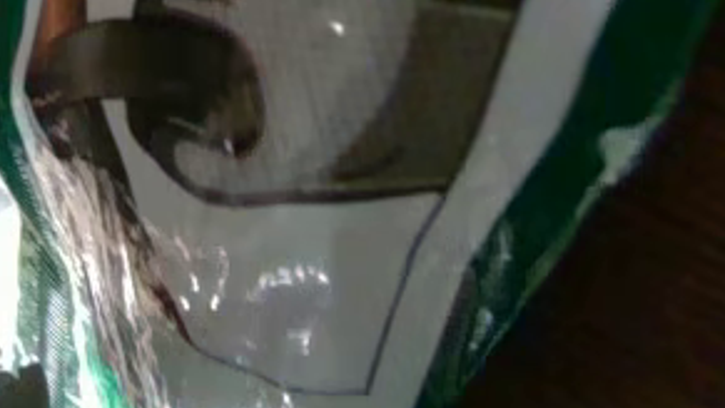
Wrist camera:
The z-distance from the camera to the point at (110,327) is 0.093m.
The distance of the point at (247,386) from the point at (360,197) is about 0.027m.
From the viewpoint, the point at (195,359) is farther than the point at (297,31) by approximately 0.022m.
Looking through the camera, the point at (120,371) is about 0.097m away.
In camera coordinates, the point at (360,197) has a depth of 0.068m.
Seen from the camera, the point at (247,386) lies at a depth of 0.082m.
